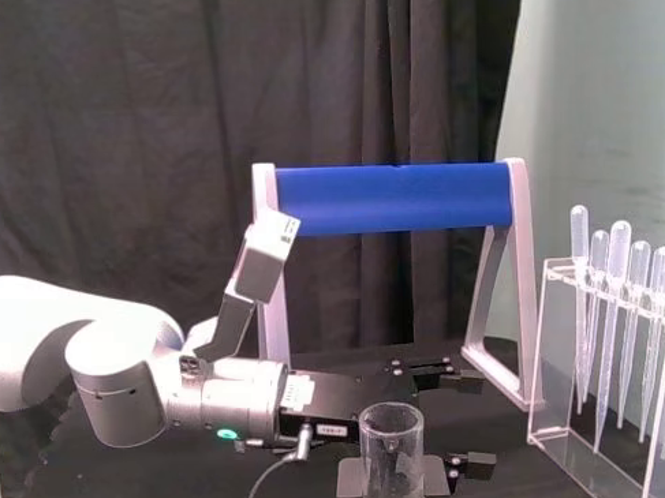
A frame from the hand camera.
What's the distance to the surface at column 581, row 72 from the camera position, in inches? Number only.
41.3
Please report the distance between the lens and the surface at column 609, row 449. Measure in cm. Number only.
49.8
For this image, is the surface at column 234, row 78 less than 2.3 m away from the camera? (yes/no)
Yes
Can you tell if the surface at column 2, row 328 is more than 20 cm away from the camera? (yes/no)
Yes
